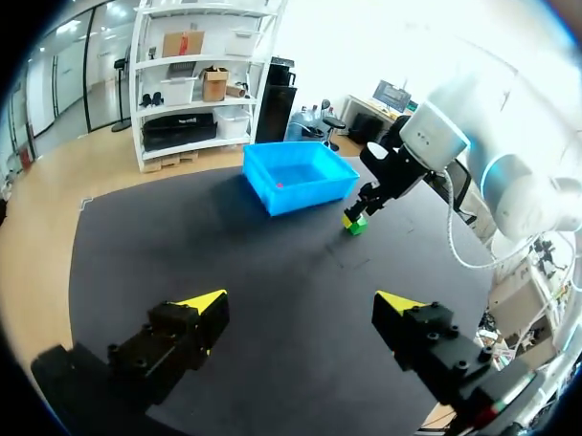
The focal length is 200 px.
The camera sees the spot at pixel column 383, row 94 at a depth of 245.7 centimeters.
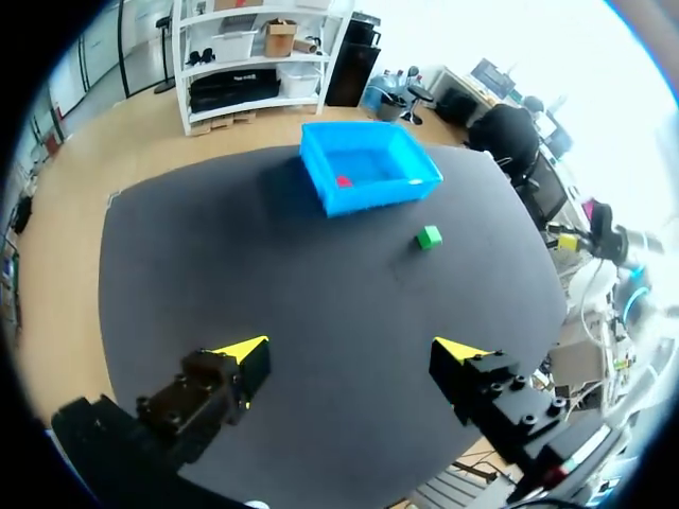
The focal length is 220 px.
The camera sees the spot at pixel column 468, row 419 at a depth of 6.1 centimeters.
